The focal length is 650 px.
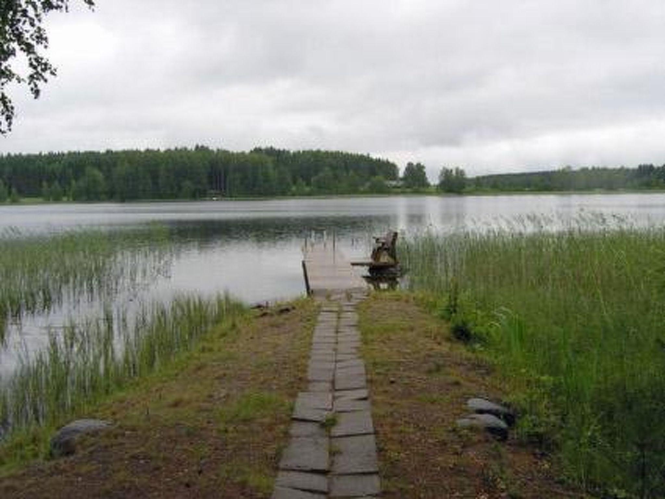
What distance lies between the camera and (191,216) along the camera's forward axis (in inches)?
1917

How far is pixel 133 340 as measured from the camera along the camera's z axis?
9289 millimetres

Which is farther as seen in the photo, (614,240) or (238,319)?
(614,240)

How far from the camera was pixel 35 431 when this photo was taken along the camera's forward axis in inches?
221

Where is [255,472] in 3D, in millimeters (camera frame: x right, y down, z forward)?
(-423, 1227, 3592)

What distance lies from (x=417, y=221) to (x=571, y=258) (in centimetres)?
2416

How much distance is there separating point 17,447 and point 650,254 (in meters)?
7.89

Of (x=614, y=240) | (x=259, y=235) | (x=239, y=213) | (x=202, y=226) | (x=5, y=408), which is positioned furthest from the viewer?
(x=239, y=213)

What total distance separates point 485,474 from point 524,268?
928cm

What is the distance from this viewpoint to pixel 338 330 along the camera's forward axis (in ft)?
24.0

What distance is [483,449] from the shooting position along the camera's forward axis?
3918mm

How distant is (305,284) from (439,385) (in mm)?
10137

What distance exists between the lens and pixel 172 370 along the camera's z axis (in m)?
6.69

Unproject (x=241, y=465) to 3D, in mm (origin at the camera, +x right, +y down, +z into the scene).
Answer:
(-515, 1217, 3674)

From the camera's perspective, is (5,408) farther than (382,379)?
Yes

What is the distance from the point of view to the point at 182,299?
1321 centimetres

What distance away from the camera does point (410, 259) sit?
1739 centimetres

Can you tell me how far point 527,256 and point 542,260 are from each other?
0.82m

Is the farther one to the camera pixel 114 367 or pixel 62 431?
pixel 114 367

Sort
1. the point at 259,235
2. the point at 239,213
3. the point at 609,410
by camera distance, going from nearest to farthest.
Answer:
the point at 609,410 < the point at 259,235 < the point at 239,213

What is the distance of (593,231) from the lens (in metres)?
13.5

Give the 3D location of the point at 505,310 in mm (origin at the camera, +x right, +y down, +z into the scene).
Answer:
(1961, 687, 7398)

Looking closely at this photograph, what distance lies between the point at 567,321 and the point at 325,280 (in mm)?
6206
